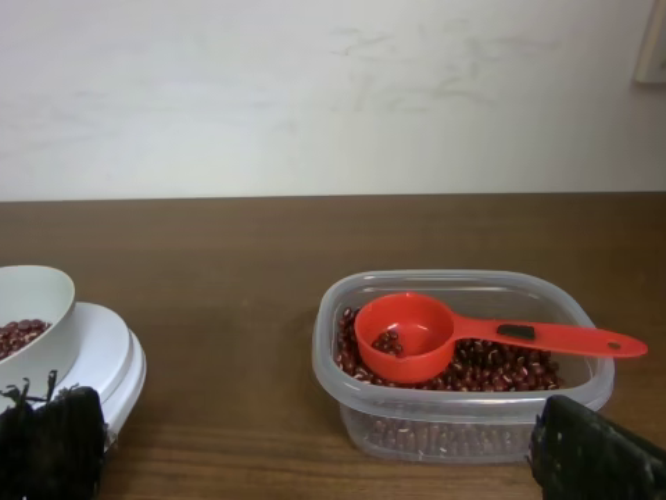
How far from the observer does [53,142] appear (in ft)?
1.995

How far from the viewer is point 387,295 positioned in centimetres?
31.5

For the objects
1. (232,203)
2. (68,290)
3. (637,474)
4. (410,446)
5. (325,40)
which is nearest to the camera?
(637,474)

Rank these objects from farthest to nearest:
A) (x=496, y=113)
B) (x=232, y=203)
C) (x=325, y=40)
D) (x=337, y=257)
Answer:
(x=232, y=203) → (x=496, y=113) → (x=325, y=40) → (x=337, y=257)

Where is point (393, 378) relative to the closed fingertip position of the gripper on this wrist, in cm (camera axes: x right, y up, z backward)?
(3.6, -3.7, -15.9)

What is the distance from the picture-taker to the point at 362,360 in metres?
0.265

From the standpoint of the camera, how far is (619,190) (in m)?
0.617

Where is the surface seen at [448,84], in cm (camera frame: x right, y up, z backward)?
(14.3, 20.5, -55.7)

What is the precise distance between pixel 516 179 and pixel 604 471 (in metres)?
0.595

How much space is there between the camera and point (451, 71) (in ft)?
1.803

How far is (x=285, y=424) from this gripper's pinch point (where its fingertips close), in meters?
0.221

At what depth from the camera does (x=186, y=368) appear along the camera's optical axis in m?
0.346

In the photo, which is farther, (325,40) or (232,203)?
(232,203)

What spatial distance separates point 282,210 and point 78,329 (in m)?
0.315

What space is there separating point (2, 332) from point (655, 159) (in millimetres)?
736

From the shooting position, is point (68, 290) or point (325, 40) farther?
point (325, 40)

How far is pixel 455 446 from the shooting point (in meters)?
0.253

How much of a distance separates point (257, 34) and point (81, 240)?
0.327 meters

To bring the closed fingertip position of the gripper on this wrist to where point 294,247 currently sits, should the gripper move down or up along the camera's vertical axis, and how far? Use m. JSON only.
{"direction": "up", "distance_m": 0.037}

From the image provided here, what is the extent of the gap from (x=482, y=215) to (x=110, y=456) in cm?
46.6

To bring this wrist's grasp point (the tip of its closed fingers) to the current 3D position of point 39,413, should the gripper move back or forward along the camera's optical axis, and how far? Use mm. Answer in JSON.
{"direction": "back", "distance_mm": 19}

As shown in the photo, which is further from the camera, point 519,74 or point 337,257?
point 519,74

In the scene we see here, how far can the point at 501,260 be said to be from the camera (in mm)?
471

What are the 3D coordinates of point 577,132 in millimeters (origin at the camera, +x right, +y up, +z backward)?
(315, 151, -580)

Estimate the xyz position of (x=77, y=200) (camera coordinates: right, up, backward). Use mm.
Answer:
(-371, 72, -642)

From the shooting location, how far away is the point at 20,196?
0.650 metres

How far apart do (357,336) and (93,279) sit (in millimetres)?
324
